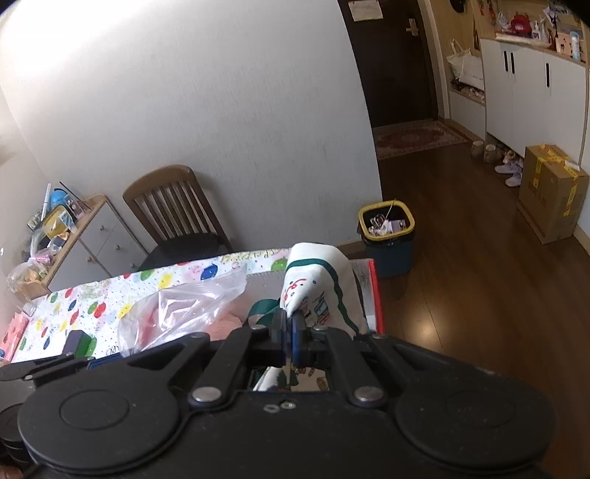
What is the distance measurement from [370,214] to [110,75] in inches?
51.48

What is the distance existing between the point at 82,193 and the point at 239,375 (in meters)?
1.56

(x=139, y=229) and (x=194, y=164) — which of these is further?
(x=139, y=229)

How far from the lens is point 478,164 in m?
1.65

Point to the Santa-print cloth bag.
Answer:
(317, 280)

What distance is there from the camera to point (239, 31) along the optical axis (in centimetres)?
72.7

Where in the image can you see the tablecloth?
(48, 313)

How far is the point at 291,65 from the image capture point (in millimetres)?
828

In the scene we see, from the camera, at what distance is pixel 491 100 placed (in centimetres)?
138.6

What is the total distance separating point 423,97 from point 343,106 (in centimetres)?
196.6

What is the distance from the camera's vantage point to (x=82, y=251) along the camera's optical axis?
951 millimetres

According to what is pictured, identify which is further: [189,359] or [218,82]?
[218,82]

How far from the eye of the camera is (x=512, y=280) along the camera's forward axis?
3.209 ft

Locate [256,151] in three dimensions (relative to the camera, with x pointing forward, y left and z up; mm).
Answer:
(1064, 138, 409)

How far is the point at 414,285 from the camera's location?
3.846 ft

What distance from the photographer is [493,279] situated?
1026 millimetres

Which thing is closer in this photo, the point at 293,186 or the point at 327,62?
the point at 327,62

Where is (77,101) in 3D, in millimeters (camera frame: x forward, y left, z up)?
(810, 946, 670)

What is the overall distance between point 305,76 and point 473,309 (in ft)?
3.80
